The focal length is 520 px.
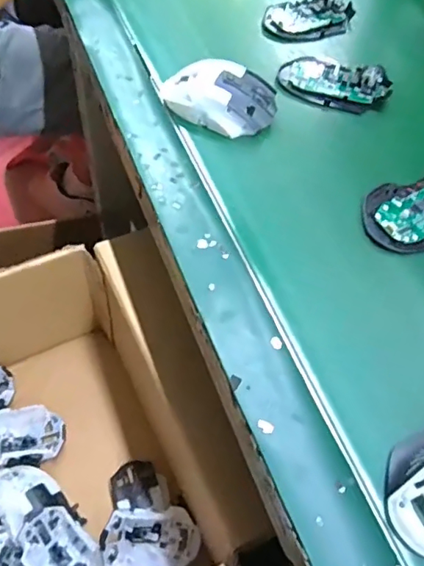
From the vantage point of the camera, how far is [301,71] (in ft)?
1.802

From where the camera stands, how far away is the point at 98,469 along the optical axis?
0.661 m

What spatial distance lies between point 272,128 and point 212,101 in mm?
66

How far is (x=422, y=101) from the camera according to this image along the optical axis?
0.564m

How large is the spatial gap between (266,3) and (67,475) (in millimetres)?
637

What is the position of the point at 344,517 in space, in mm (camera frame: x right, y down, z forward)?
(82, 145, 327)

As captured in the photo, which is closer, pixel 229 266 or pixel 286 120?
pixel 229 266

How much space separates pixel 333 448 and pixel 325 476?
0.021m

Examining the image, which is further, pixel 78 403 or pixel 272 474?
pixel 78 403

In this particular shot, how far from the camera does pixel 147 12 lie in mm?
595

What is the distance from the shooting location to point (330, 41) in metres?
0.594

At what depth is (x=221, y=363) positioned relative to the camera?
0.376 m

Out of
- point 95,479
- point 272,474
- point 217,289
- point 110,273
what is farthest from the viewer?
point 95,479

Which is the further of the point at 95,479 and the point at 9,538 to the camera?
the point at 95,479

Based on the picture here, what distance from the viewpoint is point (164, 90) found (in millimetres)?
520

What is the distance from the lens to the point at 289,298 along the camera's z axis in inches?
16.54

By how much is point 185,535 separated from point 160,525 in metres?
0.031

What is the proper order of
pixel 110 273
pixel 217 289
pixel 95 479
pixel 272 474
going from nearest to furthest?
pixel 272 474
pixel 217 289
pixel 110 273
pixel 95 479

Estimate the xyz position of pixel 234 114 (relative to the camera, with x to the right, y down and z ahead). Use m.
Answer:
(0.021, -0.161, 0.489)

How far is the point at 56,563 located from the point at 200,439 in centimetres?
22.3

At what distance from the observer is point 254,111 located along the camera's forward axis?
19.36 inches

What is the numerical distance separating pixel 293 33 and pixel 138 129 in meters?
0.245

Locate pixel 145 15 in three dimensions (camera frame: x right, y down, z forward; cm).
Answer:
(-7.8, -31.2, 59.2)
